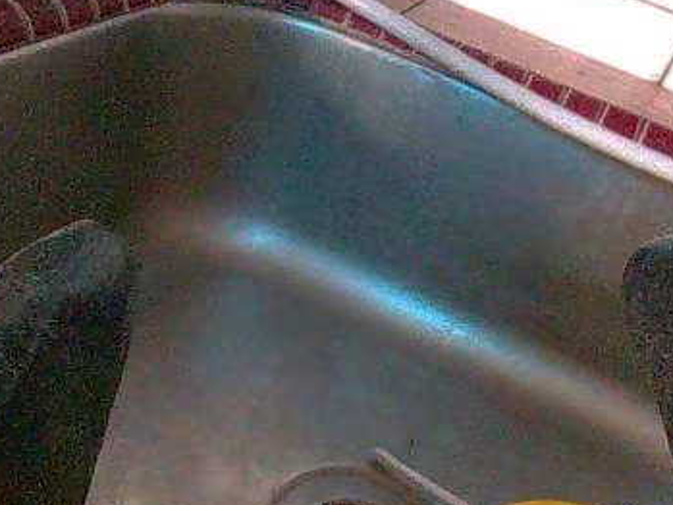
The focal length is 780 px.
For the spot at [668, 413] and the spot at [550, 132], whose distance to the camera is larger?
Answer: spot at [550, 132]
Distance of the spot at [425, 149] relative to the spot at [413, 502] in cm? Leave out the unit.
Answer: 16.5
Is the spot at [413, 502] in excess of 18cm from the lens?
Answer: yes
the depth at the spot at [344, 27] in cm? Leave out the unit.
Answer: 37.9
